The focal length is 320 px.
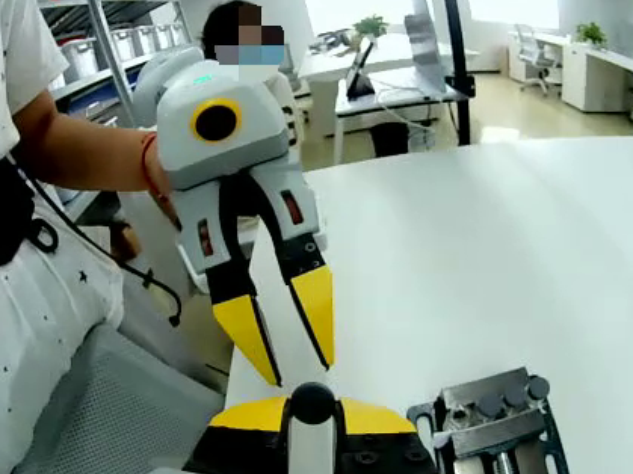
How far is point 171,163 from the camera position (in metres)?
0.167

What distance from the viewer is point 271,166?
0.196 meters

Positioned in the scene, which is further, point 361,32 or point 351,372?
point 361,32

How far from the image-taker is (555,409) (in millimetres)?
207

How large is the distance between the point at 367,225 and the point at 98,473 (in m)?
0.464

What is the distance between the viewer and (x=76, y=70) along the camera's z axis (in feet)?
3.694

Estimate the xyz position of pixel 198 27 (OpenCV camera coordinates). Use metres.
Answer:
(-1.569, -2.871, 3.473)

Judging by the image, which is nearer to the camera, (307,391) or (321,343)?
(307,391)

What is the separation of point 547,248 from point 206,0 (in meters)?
4.647

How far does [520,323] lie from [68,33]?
86.89 inches

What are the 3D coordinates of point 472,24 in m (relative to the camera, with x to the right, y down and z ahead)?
(2.193, -2.966, 3.363)

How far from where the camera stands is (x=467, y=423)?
193mm

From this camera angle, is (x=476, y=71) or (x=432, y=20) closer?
(x=432, y=20)

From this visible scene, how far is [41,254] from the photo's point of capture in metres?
0.179

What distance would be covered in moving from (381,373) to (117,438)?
26.3 centimetres

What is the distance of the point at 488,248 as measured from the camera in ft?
1.279

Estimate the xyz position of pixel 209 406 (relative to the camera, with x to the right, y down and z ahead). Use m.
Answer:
(-0.114, 0.182, 0.295)

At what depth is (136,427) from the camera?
222mm

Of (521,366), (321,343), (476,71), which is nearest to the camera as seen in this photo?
(321,343)

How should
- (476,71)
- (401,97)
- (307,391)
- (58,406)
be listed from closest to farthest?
(307,391) → (58,406) → (401,97) → (476,71)

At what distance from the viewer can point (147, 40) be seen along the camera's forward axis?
5.738ft

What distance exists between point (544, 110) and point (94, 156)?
383.1cm

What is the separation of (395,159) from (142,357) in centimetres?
56.9
